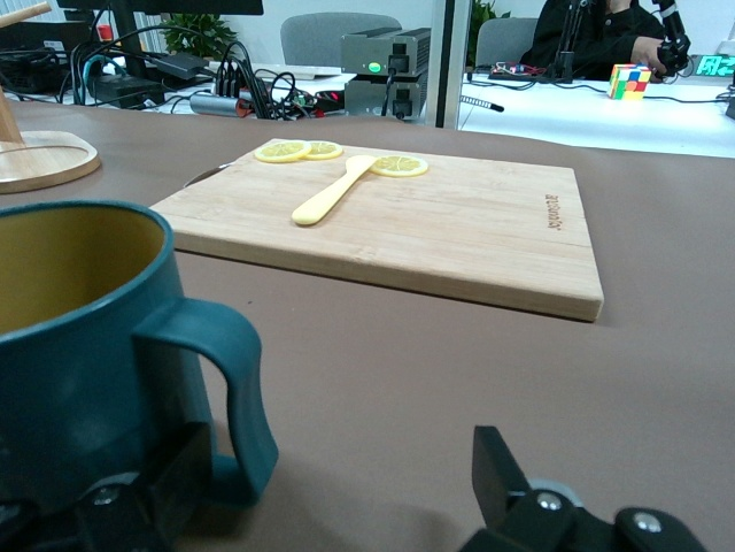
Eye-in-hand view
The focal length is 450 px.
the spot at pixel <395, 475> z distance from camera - 6.9 in
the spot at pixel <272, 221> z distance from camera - 13.0 in
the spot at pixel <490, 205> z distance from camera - 14.2 in
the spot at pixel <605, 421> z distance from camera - 7.8 in
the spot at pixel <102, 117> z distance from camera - 27.3 in
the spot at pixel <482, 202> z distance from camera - 14.4 in
